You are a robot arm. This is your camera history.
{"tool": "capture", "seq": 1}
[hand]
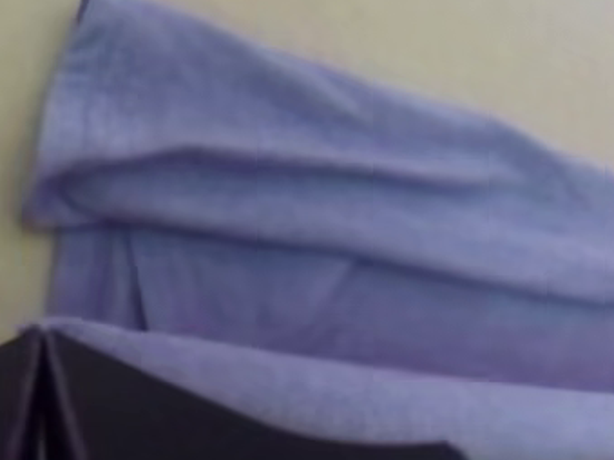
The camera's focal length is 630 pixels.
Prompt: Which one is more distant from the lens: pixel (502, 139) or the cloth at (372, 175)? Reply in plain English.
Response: Probably pixel (502, 139).

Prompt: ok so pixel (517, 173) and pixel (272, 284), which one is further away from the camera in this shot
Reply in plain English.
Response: I'd go with pixel (517, 173).

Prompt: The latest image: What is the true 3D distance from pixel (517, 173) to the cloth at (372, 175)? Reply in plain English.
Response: Roughly 0.118 metres.

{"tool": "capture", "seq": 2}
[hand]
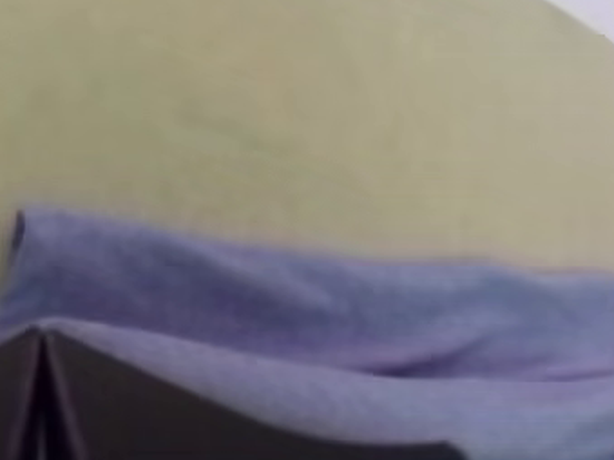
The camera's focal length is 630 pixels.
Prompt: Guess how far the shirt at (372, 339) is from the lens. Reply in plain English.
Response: 0.266 metres, roughly.

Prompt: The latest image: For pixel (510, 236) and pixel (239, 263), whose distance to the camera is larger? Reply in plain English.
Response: Pixel (510, 236), I'd say.

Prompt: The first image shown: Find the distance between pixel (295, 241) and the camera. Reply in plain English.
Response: 0.258 metres, roughly.

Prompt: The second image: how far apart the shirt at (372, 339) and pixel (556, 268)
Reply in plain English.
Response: 0.173 metres

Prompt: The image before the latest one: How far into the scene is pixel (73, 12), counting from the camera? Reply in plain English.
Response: Pixel (73, 12) sits about 0.214 metres away.

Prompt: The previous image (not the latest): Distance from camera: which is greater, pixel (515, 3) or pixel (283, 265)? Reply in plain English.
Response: It's pixel (515, 3).

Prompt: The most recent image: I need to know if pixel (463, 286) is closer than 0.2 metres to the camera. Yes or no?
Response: no

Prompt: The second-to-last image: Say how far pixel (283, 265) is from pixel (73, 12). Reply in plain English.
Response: Somewhere around 0.129 metres.

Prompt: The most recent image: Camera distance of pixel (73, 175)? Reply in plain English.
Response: It's about 0.204 metres away.

